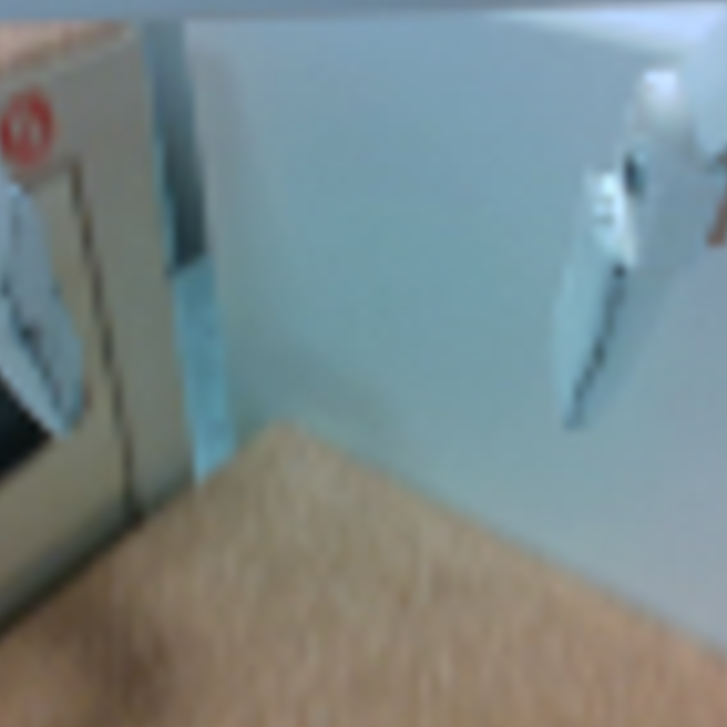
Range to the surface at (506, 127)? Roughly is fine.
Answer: 381 millimeters, roughly.
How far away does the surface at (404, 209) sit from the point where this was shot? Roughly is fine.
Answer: I'd estimate 428 millimeters.
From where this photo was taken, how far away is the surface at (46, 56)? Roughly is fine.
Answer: 338 millimeters.
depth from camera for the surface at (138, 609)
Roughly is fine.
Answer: 421 millimeters from the camera.
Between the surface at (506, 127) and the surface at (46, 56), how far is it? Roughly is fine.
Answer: They're about 156 millimeters apart.
